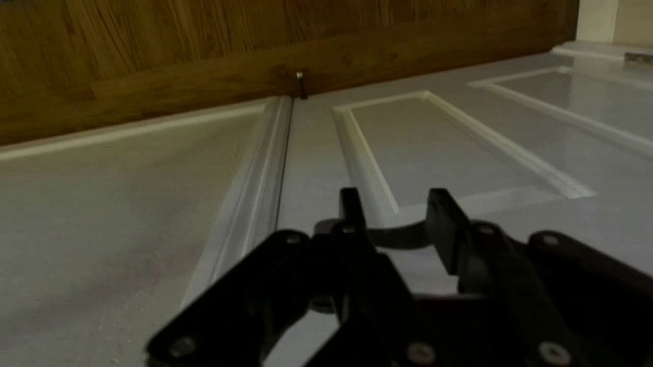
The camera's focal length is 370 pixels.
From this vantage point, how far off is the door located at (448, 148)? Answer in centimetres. 60.7
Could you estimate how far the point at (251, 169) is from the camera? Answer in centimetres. 61.8
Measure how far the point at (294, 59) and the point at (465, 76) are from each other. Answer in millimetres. 504
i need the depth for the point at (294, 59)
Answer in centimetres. 114.6
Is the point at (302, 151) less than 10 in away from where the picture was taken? No.
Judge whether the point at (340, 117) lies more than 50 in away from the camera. No.
